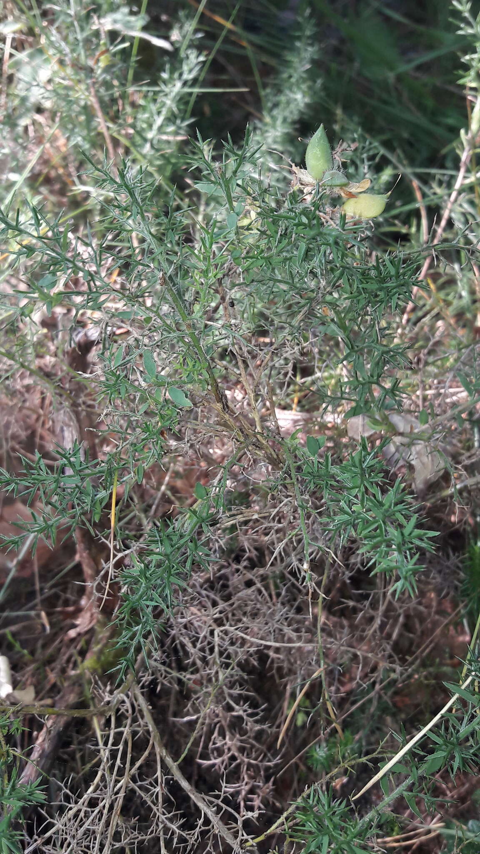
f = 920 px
The depth of the green seed pod @ (318, 154) is 10.4 in.
The estimated length of the green seed pod @ (318, 154) is 0.6 in.
The green seed pod @ (318, 154) measures 0.3 in across.
